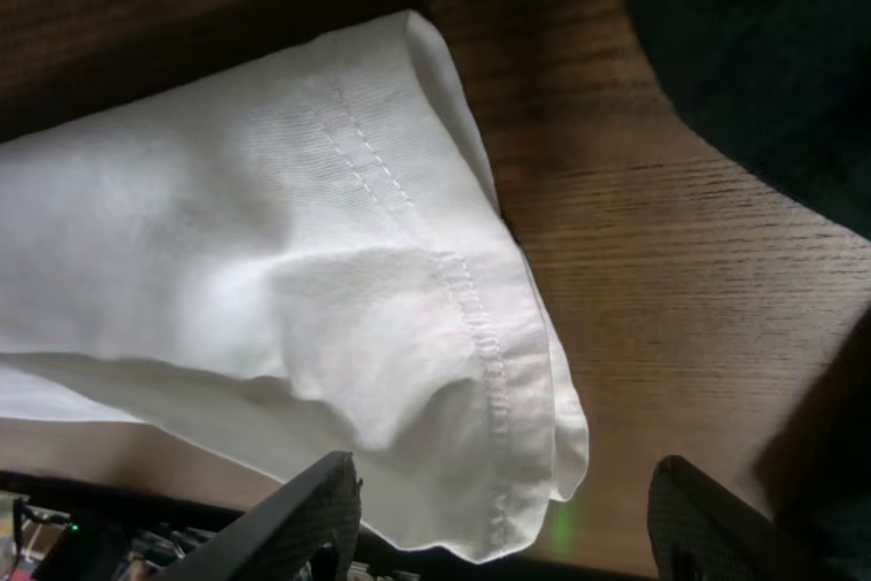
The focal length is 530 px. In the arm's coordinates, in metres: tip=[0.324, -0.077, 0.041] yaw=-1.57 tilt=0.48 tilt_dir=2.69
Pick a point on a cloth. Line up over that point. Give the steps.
Cloth: pixel (266, 296)
Going straight down, the gripper lands at: (551, 272)
Offset right in the picture ≈ -0.076 m
Offset up in the picture ≈ -0.015 m
Picture right, in the arm's axes = (cos(yaw), sin(yaw)) = (cos(-1.57), sin(-1.57)) = (0.001, -1.000)
Picture up, in the arm's axes = (-sin(yaw), cos(yaw)) = (1.000, 0.001)
Move = offset right · picture right + offset up · picture up = -0.076 · (0.001, -1.000) + (-0.015) · (1.000, 0.001) = (-0.015, 0.076) m
New position = tip + move = (0.324, -0.077) + (-0.015, 0.076) = (0.309, -0.001) m
Length of the move = √((-0.015)² + 0.076²) = 0.077 m
Already lined up (within 0.02 m)? 0.077 ≥ 0.02, so no
